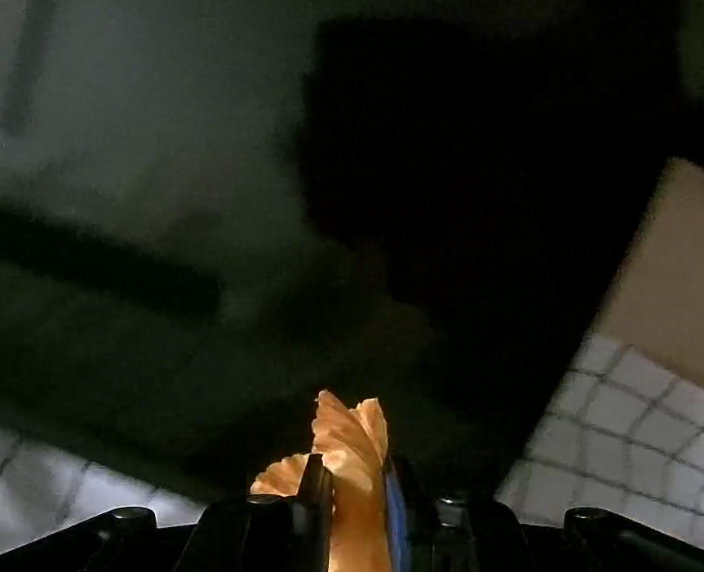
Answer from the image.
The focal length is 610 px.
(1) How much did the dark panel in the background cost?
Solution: The photo can't show that.
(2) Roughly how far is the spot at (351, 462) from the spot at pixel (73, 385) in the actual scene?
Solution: 187 millimeters.
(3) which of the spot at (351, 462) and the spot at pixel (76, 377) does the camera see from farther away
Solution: The spot at pixel (76, 377).
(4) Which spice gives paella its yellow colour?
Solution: Saffron.
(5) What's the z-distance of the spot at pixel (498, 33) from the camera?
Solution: 195 millimeters.
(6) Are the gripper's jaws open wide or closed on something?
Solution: Closed on something.
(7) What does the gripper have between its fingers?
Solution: An orange object with ridged, frilly ends.
